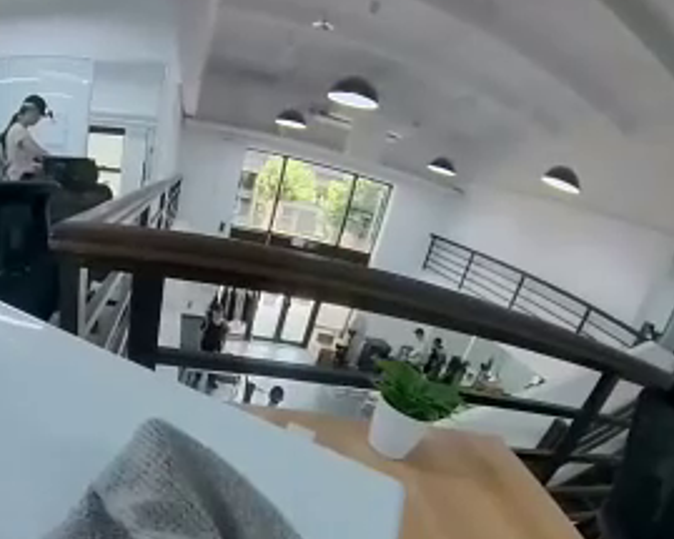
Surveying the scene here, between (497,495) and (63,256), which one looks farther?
(497,495)

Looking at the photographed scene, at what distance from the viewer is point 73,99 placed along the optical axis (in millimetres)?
3927

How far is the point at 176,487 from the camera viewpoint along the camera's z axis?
0.089 meters

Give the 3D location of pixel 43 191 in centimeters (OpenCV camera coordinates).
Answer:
(-52.5, -18.6, 60.1)

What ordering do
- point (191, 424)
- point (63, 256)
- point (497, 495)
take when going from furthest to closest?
point (497, 495), point (63, 256), point (191, 424)

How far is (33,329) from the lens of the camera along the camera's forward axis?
213 mm

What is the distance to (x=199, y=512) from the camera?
8.6 centimetres

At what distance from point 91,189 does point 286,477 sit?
2.229 meters

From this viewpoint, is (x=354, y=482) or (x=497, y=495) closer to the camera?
(x=354, y=482)

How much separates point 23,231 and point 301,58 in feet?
18.330

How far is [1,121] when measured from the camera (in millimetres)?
3565

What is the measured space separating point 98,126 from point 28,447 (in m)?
5.536

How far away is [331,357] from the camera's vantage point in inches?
308.23

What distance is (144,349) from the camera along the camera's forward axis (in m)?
0.671

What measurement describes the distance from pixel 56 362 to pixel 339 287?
0.619 meters

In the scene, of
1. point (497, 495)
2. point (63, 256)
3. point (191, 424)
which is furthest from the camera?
point (497, 495)

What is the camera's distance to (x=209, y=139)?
5978 millimetres

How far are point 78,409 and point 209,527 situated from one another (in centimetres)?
12.6

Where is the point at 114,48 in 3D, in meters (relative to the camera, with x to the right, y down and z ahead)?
(-2.302, -2.746, 3.926)

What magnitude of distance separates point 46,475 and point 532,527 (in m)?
0.799

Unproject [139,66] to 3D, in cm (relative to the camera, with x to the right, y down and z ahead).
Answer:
(-216.6, -262.9, 427.1)

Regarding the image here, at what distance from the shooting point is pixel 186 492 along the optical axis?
8.9cm
